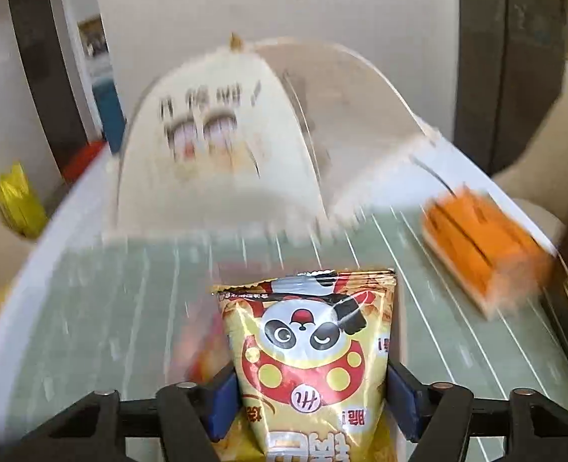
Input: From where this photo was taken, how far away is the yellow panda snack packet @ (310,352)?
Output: Around 107 mm
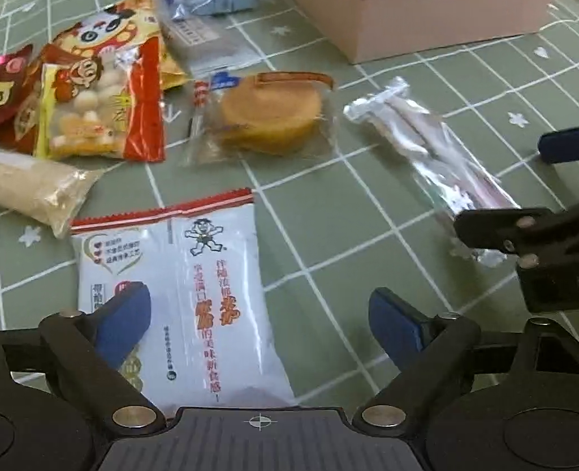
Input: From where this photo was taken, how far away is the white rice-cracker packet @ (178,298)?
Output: Around 162 mm
